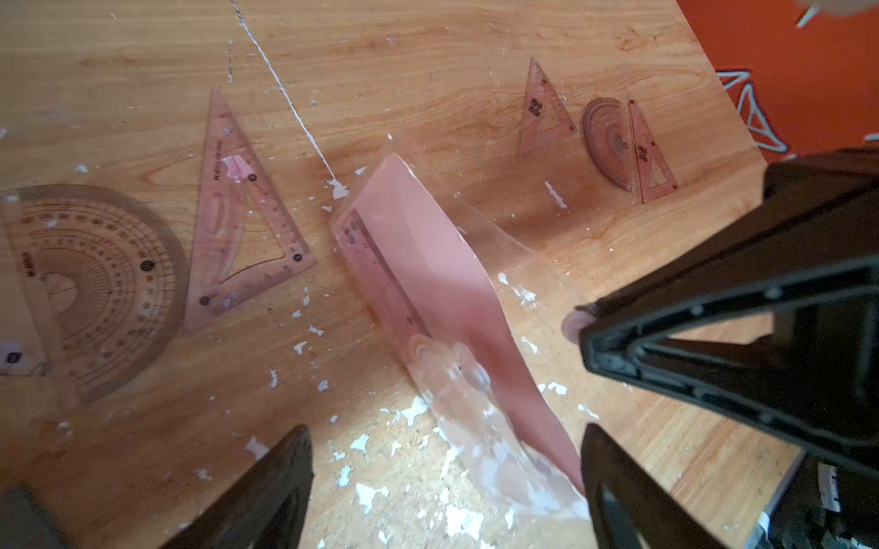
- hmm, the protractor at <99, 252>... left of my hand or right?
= left
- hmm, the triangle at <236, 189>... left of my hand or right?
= left
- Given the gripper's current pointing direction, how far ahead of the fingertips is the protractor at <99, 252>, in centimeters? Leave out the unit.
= 7.1
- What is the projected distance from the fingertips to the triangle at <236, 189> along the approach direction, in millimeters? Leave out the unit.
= 111
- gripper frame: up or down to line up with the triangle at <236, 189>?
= up
